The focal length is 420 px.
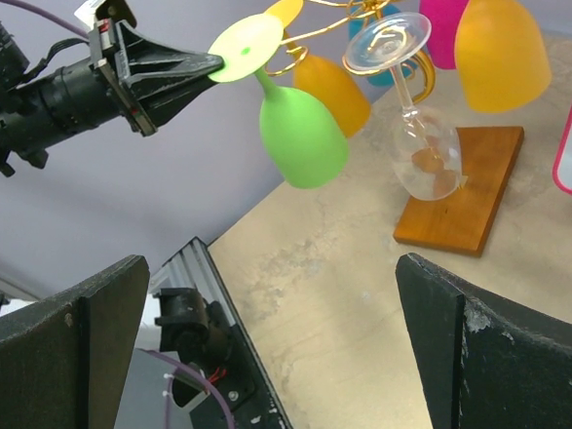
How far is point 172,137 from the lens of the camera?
0.770 meters

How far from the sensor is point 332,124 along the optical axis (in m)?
0.429

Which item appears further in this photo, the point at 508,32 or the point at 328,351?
the point at 328,351

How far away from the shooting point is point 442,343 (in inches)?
4.35

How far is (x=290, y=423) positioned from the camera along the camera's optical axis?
550mm

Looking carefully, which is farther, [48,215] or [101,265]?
[101,265]

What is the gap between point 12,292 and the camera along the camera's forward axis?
2.493 ft

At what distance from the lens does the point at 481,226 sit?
550mm

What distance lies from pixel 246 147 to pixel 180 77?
490 millimetres

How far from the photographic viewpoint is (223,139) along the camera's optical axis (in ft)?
2.661

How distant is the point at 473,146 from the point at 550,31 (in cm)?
27.9

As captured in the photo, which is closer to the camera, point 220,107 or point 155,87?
point 155,87

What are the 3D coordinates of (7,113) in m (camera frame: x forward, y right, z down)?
(0.358, -0.242, -0.087)

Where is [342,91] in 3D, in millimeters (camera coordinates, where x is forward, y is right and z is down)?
(514, 68, -149)

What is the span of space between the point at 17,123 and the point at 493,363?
0.407 metres

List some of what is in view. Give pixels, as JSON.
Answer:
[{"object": "green glass", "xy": [301, 137]}]

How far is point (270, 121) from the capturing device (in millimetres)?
410

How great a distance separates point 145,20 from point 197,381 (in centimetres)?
56.9
